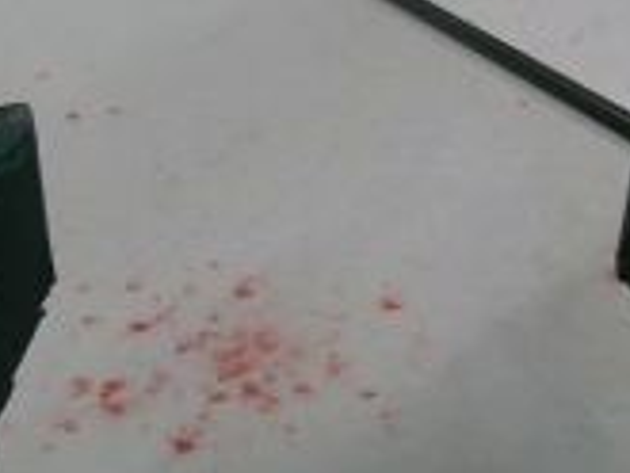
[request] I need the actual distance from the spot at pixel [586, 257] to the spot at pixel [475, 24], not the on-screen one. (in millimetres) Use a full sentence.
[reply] From the spot at pixel [586, 257] to the spot at pixel [475, 24] it is 77 millimetres.
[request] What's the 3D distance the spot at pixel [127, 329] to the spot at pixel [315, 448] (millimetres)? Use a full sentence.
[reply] The distance separating the spot at pixel [127, 329] and the spot at pixel [315, 448] is roughly 51 millimetres.
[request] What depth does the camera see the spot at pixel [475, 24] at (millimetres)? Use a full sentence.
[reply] The spot at pixel [475, 24] sits 220 millimetres from the camera.
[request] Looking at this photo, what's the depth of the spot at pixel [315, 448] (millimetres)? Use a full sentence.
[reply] The spot at pixel [315, 448] is at a depth of 159 millimetres.
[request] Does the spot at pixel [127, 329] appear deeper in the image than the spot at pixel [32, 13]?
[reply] No
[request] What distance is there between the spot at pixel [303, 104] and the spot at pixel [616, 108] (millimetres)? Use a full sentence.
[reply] The distance separating the spot at pixel [303, 104] and the spot at pixel [616, 108] is roughly 77 millimetres.
